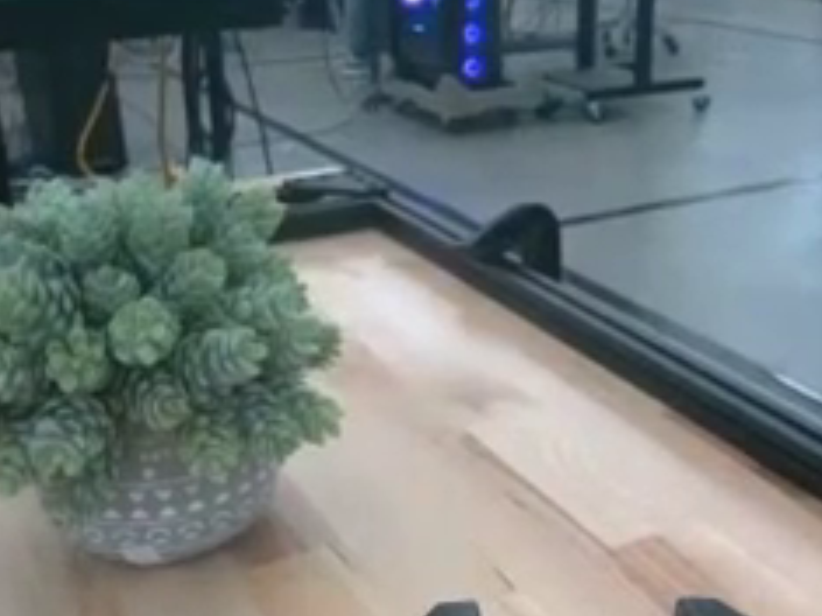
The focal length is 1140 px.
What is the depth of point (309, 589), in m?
0.417
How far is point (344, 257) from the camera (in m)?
0.755
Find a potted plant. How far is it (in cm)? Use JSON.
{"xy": [110, 337], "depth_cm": 35.5}
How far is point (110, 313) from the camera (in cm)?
36.2
